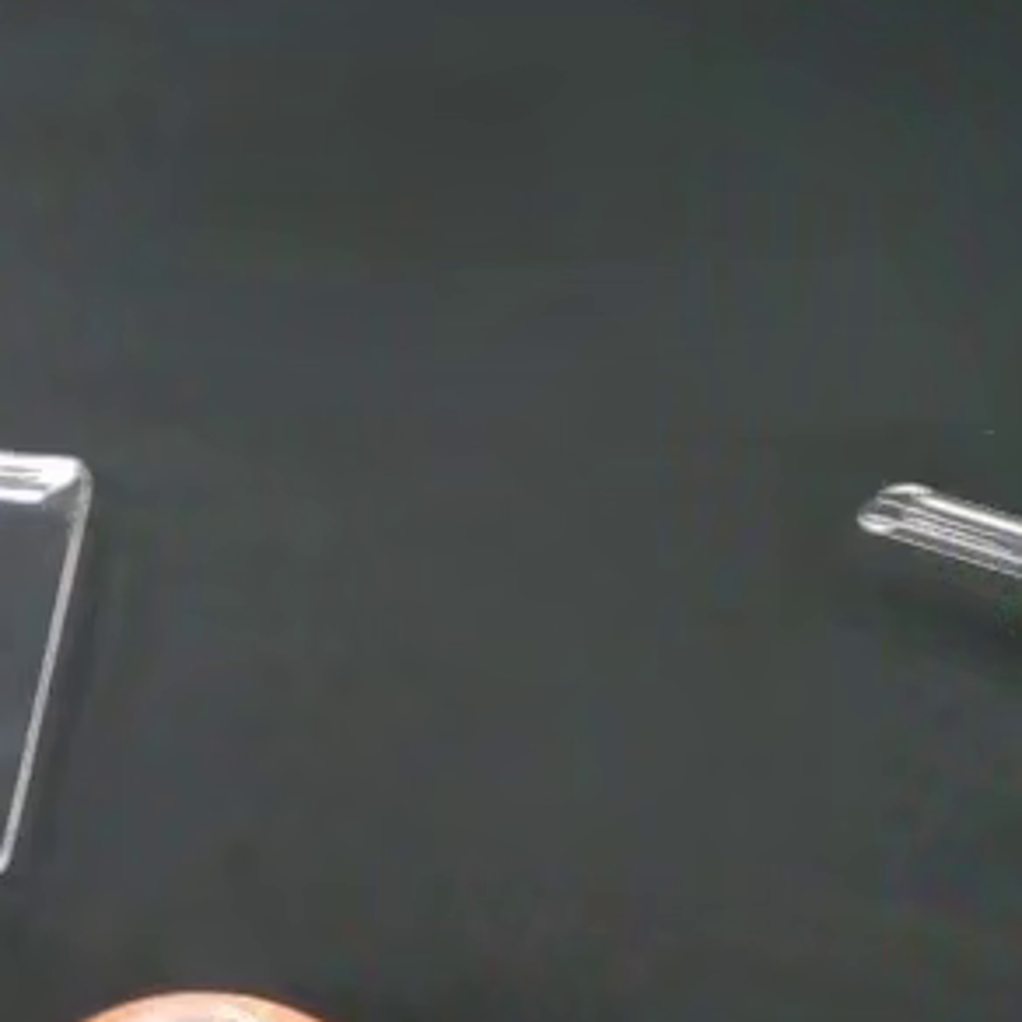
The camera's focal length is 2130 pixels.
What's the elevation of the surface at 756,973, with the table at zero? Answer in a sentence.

Its height is 0.0 cm.

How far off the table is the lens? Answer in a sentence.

It's 36.9 cm up.

